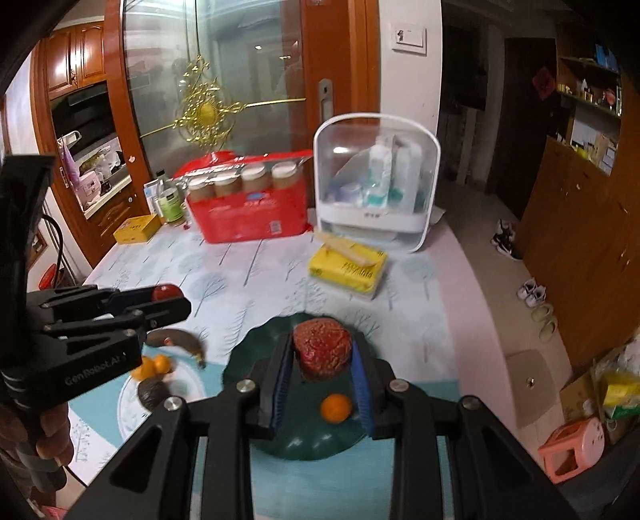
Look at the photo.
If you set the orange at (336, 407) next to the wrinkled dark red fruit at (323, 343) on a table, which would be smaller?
wrinkled dark red fruit
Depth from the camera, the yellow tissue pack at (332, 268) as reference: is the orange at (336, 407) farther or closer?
closer
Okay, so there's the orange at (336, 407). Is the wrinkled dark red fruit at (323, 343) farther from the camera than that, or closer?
closer
